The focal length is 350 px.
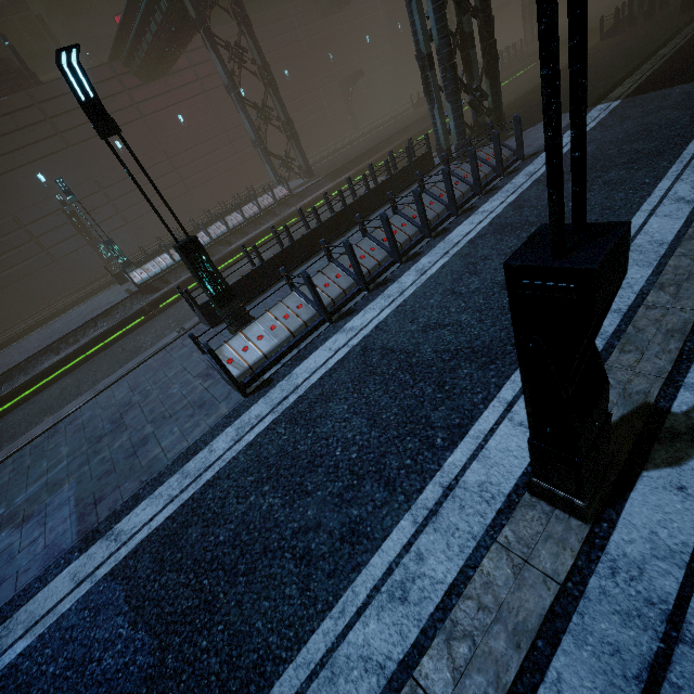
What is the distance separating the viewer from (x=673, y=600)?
247 centimetres

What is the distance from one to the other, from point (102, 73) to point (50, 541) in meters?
33.9

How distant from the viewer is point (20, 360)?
52.2 feet

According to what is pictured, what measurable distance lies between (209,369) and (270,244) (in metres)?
12.8

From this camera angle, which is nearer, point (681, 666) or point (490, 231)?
point (681, 666)

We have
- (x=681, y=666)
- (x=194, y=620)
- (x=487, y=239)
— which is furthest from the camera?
(x=487, y=239)

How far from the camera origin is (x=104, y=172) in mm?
27625

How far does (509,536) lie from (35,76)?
1520 inches

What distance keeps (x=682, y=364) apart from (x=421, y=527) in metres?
3.36

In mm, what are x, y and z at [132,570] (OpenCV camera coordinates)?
(-2758, 2884, 4469)

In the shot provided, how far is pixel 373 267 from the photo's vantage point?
8.17 metres

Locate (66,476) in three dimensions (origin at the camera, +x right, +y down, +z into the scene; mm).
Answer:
(-5500, 2543, 6809)

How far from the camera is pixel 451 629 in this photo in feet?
9.18

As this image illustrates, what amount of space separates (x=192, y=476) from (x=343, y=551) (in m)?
2.97

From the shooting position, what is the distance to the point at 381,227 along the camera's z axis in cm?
800

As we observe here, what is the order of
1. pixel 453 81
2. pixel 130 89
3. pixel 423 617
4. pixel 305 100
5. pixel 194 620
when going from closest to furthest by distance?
pixel 423 617 → pixel 194 620 → pixel 453 81 → pixel 130 89 → pixel 305 100

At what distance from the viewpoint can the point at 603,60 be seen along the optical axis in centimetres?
1745

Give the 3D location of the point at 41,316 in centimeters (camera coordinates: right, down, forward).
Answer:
(-2059, -208, 2341)

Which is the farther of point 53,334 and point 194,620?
point 53,334

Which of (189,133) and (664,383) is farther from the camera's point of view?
(189,133)

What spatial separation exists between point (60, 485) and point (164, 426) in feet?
7.21

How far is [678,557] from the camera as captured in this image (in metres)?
2.63

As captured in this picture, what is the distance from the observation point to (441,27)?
10891mm
